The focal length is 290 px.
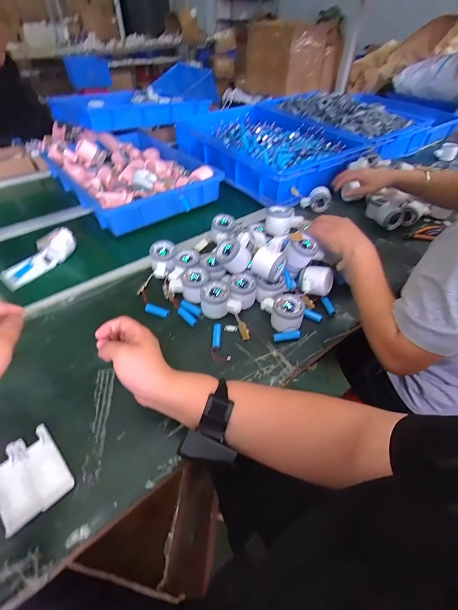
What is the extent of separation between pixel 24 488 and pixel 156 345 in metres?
0.241

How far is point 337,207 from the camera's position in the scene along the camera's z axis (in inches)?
35.05

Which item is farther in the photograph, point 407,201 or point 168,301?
point 407,201

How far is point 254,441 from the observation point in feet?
1.261

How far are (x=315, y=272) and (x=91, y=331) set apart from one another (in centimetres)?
46.0

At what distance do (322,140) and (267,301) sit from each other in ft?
2.179

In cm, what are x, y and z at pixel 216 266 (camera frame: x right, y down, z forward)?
(-2.5, -8.0, 60.7)

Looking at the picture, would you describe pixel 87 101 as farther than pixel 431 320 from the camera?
Yes

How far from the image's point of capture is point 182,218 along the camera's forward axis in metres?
0.926

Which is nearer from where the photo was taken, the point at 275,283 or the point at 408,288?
the point at 408,288

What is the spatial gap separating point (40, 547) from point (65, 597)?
179 mm

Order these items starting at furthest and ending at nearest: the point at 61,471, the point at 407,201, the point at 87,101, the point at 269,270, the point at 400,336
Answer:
the point at 87,101
the point at 407,201
the point at 269,270
the point at 400,336
the point at 61,471

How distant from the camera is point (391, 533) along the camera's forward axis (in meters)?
0.289

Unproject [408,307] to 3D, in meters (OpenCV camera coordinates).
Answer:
(0.275, 0.003, 0.447)

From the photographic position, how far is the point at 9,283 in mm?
614

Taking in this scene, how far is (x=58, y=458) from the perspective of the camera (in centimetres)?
39.8

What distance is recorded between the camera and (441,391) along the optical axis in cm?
55.5

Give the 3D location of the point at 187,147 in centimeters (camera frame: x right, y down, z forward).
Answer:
(-14.5, -55.8, 103.5)

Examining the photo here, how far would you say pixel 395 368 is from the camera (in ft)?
1.540

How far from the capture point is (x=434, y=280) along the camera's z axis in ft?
1.363

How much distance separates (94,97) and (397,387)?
1378 mm

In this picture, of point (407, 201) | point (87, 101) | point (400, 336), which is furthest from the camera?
point (87, 101)

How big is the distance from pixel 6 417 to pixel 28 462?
98 millimetres
